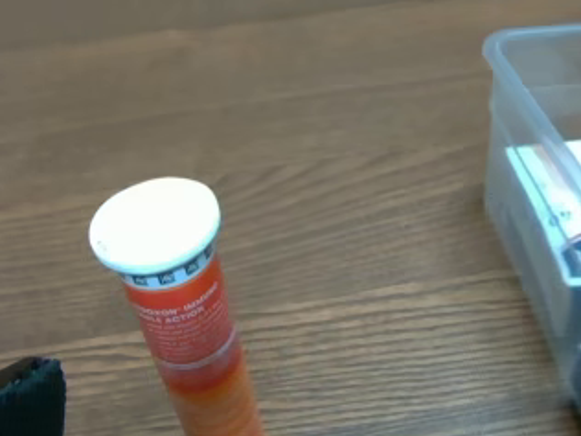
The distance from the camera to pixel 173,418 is 10.7 inches.
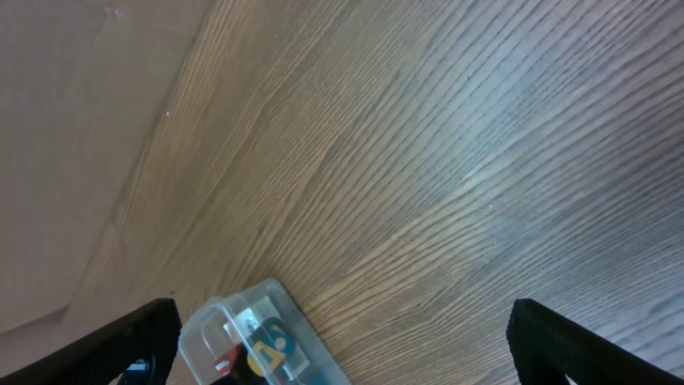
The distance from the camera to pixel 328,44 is 14.7 inches.
